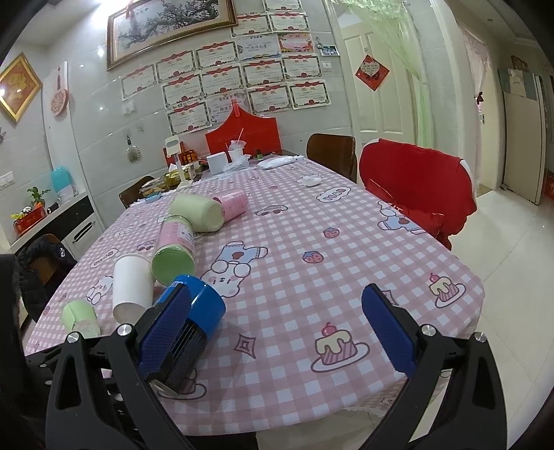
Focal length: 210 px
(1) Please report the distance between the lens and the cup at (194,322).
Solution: Somewhere near 16.5 centimeters.
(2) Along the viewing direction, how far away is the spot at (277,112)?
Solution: Looks like 127.5 centimeters.
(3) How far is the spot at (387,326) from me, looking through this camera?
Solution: Close to 7.9 centimeters.
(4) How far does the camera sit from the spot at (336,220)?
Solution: I'd estimate 37.2 centimeters.
